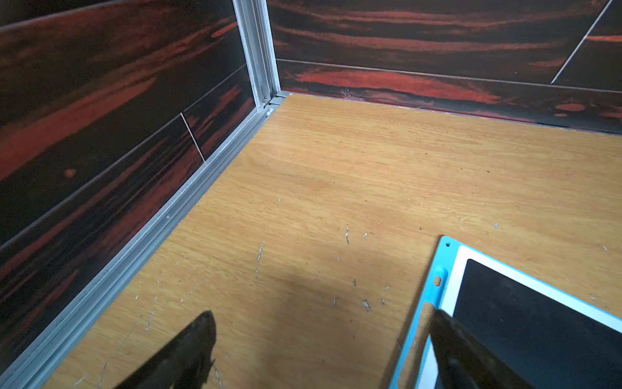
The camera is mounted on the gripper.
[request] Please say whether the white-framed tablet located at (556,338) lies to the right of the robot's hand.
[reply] yep
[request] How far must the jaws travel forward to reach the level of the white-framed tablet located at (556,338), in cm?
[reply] roughly 3.2 centimetres
